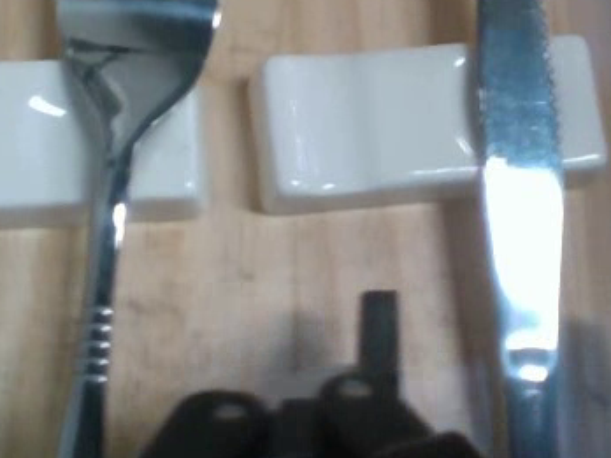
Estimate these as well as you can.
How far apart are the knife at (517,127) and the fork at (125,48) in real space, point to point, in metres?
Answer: It comes to 0.083 m.
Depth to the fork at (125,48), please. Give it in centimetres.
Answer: Roughly 20.5 cm.
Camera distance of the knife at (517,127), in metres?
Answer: Depth: 0.223 m.
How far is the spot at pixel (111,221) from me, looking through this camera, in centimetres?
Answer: 21.6 cm.
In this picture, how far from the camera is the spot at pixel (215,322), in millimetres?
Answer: 226 mm or so.
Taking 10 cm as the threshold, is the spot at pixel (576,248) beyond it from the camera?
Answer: yes
